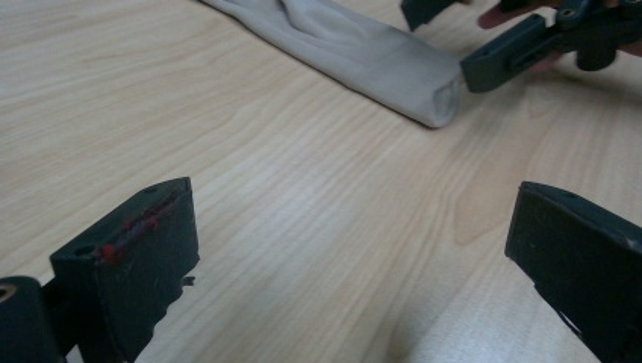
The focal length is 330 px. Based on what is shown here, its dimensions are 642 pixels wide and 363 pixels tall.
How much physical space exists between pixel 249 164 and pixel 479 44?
236mm

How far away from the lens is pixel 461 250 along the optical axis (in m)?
0.141

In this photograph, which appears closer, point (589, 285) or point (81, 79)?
point (589, 285)

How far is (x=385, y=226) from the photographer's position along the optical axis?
14.4cm

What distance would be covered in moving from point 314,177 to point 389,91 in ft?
0.268

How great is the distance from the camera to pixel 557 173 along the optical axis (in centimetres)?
18.2

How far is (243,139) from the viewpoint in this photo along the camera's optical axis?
16.9 centimetres

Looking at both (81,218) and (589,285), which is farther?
(81,218)

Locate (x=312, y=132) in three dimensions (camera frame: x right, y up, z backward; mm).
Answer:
(-5, 27, -179)

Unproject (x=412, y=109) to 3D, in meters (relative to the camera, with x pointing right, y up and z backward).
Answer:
(0.054, 0.042, -0.193)

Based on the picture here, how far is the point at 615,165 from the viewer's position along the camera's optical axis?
0.194m

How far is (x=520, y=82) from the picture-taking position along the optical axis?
0.247 metres

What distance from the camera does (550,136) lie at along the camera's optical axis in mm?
205

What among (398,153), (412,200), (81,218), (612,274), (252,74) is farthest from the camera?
(252,74)

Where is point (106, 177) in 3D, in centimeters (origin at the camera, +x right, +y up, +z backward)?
(-9.4, 0.2, -14.2)

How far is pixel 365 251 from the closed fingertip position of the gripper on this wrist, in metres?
0.031

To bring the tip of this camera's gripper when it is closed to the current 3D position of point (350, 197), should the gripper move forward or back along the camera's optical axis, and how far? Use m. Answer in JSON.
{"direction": "forward", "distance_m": 0.039}

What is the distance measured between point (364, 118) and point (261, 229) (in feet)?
0.311

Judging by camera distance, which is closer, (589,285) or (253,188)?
(589,285)

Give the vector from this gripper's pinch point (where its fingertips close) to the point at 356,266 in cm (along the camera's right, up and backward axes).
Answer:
(0.4, -2.6, -1.6)

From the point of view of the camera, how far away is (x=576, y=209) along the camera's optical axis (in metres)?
0.070

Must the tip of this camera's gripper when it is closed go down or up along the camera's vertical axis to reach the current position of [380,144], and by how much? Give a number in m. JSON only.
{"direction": "up", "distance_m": 0.028}

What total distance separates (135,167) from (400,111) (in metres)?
0.145

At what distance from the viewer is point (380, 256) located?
134mm

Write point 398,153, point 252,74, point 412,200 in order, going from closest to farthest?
point 412,200, point 398,153, point 252,74

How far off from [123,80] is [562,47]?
0.765 feet

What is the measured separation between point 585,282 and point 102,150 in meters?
0.182
